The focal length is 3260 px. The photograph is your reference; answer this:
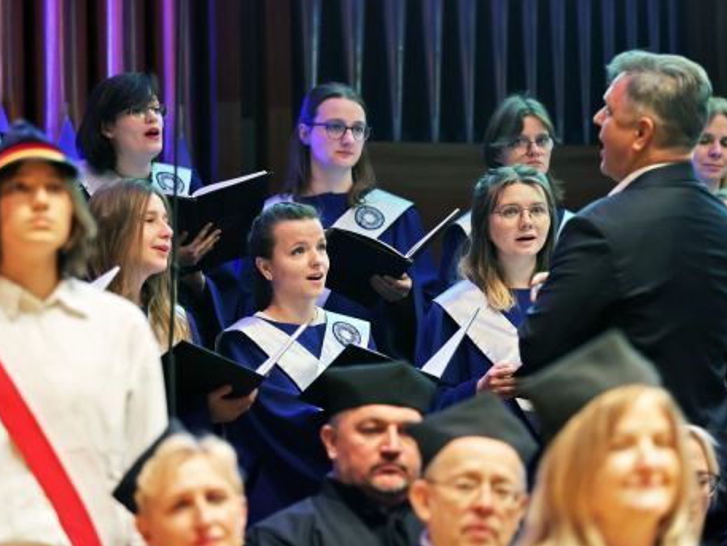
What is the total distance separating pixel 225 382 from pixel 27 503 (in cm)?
241

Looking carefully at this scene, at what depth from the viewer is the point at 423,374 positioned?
9.47 meters

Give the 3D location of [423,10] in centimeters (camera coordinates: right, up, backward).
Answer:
(29, 126, -1564)

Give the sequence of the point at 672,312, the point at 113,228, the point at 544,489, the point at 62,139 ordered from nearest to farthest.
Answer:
the point at 544,489 < the point at 672,312 < the point at 113,228 < the point at 62,139

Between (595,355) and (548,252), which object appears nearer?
(595,355)

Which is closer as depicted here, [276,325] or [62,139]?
[276,325]

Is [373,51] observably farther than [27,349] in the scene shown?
Yes

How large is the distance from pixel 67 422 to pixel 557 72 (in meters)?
8.89

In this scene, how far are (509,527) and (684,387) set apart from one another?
1147mm

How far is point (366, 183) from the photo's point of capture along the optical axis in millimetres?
12840

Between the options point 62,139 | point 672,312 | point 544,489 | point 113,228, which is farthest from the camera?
point 62,139

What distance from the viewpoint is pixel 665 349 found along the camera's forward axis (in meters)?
8.40

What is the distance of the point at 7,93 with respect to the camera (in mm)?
14001

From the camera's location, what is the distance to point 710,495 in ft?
28.0

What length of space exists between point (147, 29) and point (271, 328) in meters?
4.05

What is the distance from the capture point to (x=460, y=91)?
618 inches

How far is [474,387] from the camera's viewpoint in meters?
10.8

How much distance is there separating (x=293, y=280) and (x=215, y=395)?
1.75 metres

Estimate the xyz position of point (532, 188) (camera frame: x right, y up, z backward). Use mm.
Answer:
(594, 297, -11504)

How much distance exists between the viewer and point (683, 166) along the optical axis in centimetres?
873

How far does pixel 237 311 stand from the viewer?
39.5 feet

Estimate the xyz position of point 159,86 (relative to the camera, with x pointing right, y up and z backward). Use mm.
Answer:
(-898, 821, -14384)

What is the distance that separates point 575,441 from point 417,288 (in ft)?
19.3
